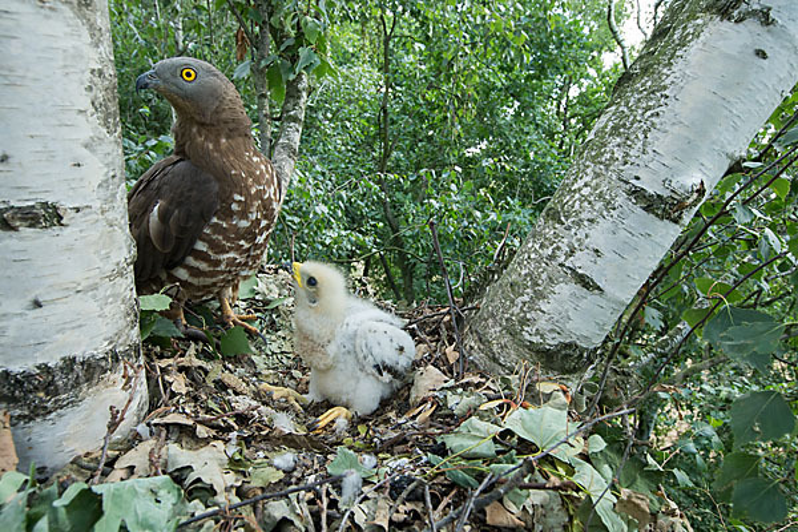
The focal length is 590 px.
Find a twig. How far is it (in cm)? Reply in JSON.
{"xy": [258, 499], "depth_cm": 47.0}
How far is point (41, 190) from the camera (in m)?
0.467
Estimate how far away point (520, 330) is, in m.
0.699
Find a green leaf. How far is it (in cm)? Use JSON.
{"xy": [745, 335], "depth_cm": 49.5}
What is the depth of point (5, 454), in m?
0.466
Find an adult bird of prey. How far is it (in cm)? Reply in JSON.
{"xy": [202, 193], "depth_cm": 85.3}
